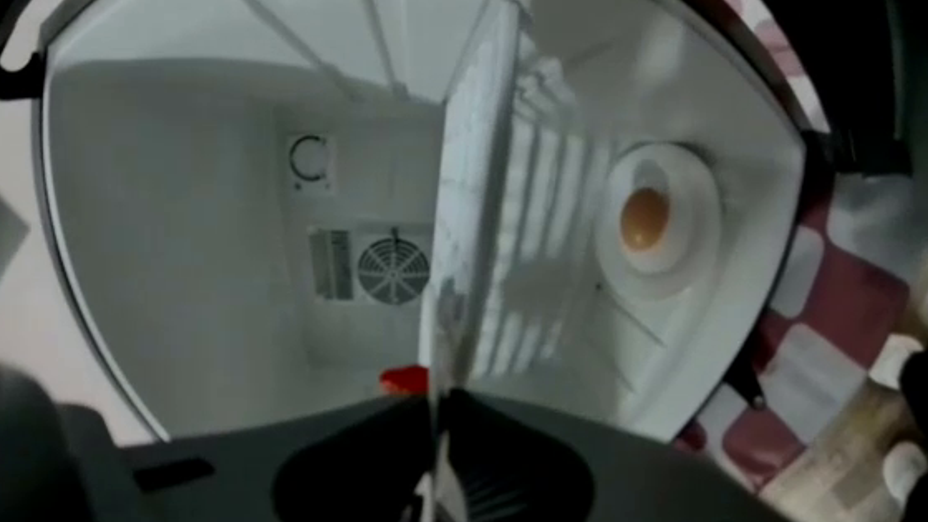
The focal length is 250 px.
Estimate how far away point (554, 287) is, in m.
0.311
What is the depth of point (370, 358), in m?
0.336
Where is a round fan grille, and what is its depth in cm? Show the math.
Position in the image: (393, 267)
Endpoints: (392, 237), (392, 304)
Size in the image = 304 - 237 = 67 px
Physical size: about 7.9 cm
Depth = focal length * physical size / size in the image = 250 * 7.9 / 67 = 29.5 cm
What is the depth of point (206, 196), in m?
0.142
